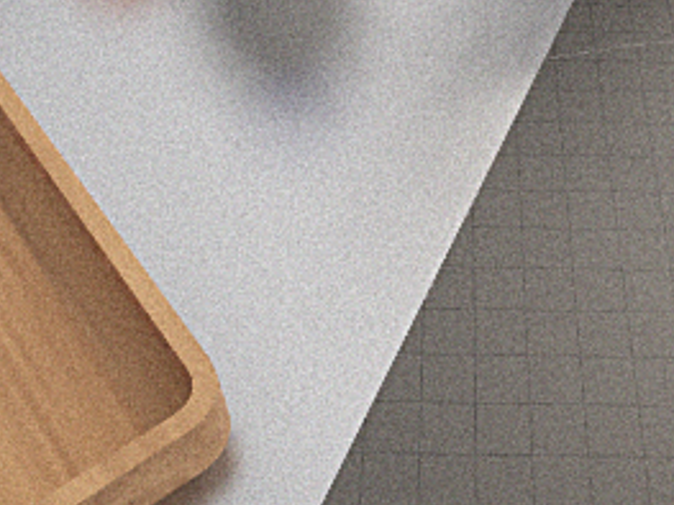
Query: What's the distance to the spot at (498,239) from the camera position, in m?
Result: 0.202 m
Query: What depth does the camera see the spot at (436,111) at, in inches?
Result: 8.8 in
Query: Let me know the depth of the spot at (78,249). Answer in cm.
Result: 20.4 cm
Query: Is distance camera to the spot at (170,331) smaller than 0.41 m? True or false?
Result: True
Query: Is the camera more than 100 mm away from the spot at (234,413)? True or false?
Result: True
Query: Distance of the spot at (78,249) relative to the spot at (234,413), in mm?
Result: 47 mm
